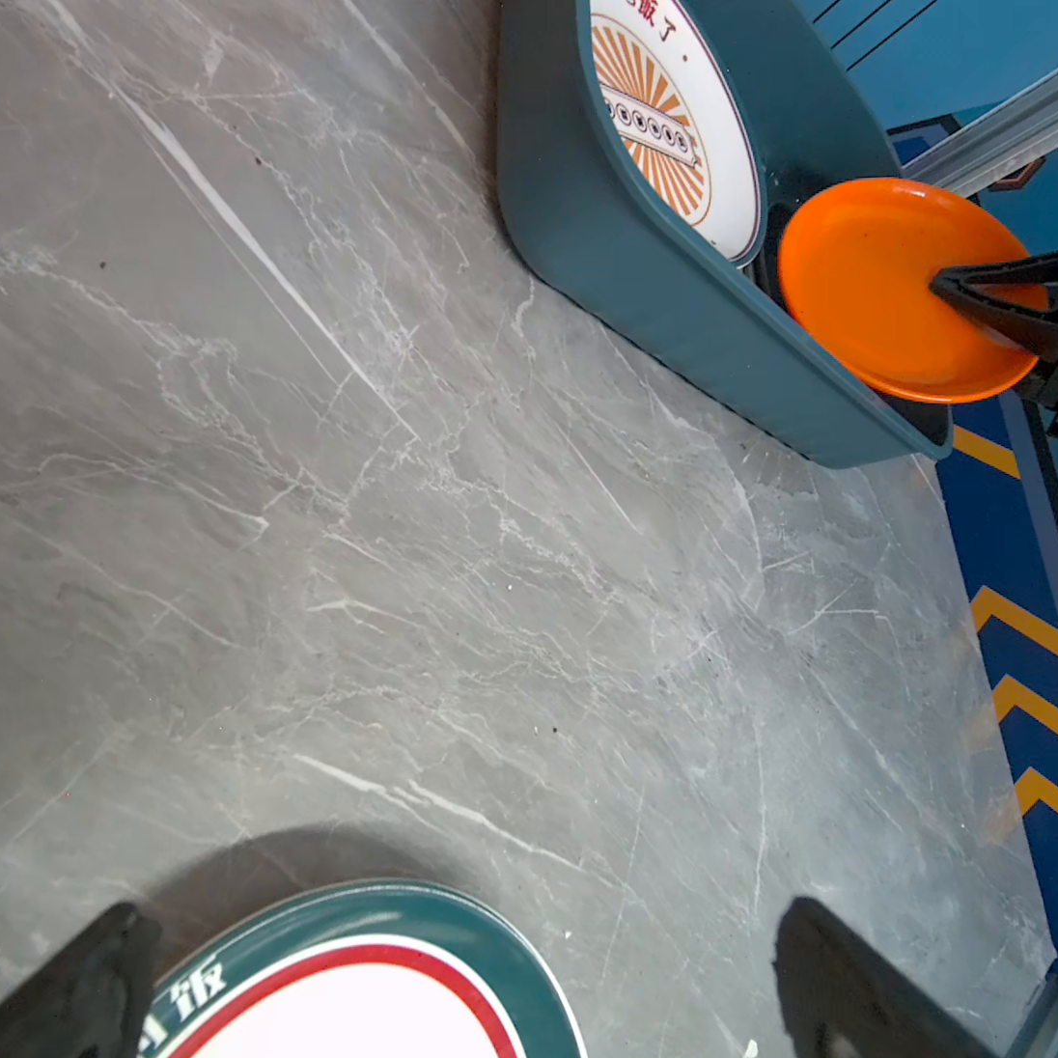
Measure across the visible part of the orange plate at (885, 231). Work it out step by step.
Real size ≈ 13.8 cm
Edges: (897, 178), (913, 400)
Size in pixels = √((913 − 897)² + (400 − 178)²) = 223 px
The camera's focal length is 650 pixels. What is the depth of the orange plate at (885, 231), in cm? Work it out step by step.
Depth = focal length × real size ÷ size in pixels = 650 × 13.8 ÷ 223 = 40.2 cm
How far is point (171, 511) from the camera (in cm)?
18.4
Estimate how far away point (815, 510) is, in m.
0.44
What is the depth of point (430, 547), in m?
0.24
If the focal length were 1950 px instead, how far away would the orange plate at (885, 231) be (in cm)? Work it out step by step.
Depth = focal length × real size ÷ size in pixels = 1950 × 13.8 ÷ 223 = 120.7 cm
